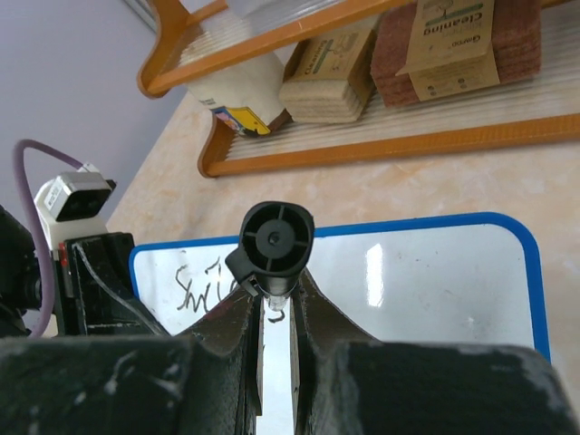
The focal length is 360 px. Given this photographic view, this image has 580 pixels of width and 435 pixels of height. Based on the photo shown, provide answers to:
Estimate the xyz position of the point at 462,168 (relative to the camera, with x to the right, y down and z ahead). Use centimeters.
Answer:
(16.7, -5.1, 34.2)

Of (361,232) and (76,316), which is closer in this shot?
(361,232)

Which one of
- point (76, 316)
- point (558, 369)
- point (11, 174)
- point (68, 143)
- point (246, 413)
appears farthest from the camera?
point (68, 143)

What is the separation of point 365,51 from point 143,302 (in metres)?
0.354

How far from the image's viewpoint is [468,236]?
175 millimetres

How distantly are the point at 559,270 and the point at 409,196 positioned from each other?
0.141m

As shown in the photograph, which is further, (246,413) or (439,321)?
(439,321)

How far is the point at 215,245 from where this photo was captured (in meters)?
0.261

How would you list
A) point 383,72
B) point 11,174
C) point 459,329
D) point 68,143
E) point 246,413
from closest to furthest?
point 246,413 → point 459,329 → point 383,72 → point 11,174 → point 68,143

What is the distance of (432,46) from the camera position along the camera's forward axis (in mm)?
336

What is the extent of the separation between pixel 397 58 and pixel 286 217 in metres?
0.347

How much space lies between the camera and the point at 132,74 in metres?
0.740

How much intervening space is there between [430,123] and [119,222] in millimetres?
567

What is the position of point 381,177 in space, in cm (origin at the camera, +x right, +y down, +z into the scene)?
(10.1, -4.8, 39.0)

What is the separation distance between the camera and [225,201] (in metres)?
0.522

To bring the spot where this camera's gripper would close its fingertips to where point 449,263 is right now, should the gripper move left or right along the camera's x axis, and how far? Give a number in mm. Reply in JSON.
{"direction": "right", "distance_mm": 85}

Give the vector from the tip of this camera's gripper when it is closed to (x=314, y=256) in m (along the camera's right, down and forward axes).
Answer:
(0.018, 0.002, 0.069)

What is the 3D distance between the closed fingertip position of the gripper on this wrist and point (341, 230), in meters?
0.069

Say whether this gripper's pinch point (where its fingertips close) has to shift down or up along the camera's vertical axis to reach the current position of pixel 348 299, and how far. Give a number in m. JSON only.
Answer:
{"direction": "down", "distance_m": 0.026}

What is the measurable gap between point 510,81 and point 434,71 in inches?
2.81

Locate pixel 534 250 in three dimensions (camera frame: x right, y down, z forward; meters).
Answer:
(0.112, 0.014, 0.162)

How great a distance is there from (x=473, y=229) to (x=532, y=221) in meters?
0.157

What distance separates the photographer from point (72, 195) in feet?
0.998

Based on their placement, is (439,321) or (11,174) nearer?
(439,321)

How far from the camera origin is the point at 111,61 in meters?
0.707

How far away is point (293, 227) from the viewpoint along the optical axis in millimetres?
71

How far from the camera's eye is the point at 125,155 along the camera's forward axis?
75.6cm
